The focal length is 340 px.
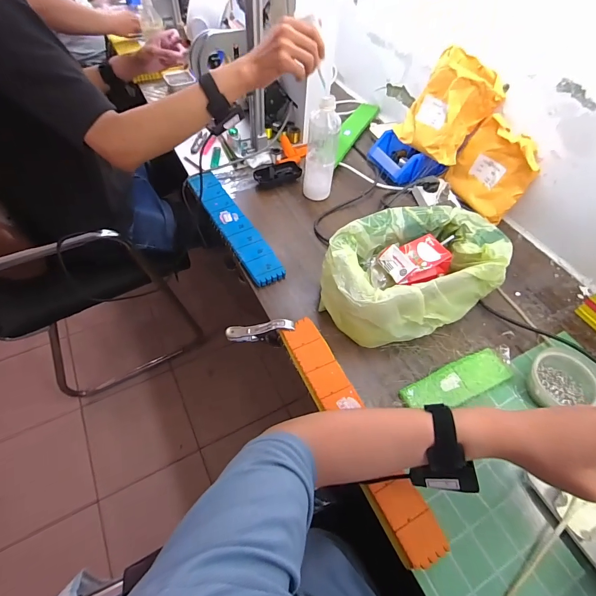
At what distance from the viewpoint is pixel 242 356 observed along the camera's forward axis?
4.023 ft

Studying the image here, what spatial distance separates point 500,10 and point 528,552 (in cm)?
102.7

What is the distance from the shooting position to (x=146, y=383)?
1183mm

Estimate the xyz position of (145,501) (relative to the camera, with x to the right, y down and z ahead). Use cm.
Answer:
(-43.9, 58.9, 98.8)

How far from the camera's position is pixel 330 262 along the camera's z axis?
21.36 inches

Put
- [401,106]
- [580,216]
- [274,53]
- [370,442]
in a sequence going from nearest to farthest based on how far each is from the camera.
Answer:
[370,442]
[274,53]
[580,216]
[401,106]

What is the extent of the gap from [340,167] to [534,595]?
81.7 centimetres

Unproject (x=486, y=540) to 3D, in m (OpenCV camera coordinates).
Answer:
(0.227, 0.292, 0.412)

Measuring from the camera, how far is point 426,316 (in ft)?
1.751

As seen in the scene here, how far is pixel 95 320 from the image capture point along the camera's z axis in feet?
4.287

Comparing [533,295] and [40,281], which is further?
[40,281]

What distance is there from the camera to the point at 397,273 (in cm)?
55.9

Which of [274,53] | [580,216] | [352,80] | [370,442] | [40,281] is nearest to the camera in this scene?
[370,442]

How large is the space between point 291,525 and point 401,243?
47.4 centimetres

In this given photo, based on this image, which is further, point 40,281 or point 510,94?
point 40,281

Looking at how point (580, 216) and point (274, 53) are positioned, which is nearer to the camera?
point (274, 53)

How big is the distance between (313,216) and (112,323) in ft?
3.231

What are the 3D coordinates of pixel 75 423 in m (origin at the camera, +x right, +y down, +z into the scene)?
(-0.732, 0.411, 1.123)

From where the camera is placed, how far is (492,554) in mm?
404

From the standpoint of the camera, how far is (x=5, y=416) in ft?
3.590

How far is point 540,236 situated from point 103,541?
1.326 meters

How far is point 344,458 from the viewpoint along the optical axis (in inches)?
14.37

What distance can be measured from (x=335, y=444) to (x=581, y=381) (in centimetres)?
40.1
